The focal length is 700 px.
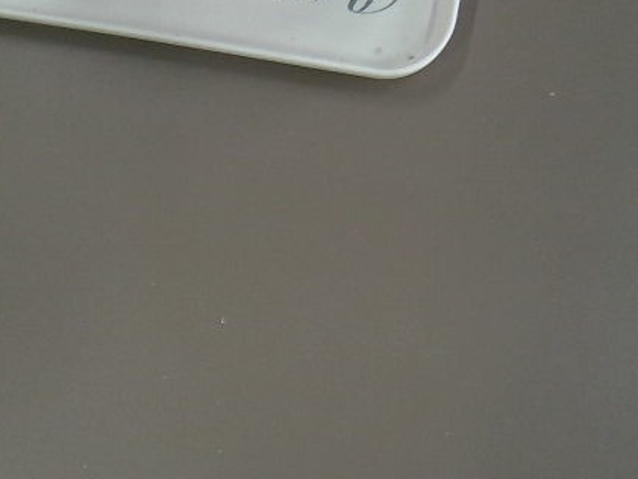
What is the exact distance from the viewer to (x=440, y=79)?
0.37 m

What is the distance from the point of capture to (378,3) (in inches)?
14.55

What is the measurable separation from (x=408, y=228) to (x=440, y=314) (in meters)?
0.05

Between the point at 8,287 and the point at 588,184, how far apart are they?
0.30 metres

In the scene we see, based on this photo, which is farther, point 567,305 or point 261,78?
point 261,78

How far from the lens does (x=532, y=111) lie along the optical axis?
1.179 feet

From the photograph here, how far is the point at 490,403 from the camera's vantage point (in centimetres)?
34.3

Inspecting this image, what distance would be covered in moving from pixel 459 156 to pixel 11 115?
0.787ft

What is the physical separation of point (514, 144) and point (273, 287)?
14.1 cm

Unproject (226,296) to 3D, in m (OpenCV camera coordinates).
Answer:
(-0.048, 0.029, 0.362)

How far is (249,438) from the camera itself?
35.1 centimetres

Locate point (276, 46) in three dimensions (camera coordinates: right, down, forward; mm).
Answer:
(-22, -100, 372)

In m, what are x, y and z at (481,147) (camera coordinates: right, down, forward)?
(0.082, -0.046, 0.360)

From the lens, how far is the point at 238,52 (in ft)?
1.21

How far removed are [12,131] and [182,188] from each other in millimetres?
100

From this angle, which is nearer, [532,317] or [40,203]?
[532,317]

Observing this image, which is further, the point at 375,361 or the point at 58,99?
the point at 58,99

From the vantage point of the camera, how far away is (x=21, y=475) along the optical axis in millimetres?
360

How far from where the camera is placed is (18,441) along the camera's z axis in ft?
1.19

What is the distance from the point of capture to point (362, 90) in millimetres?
369

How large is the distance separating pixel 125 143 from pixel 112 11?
2.76 inches
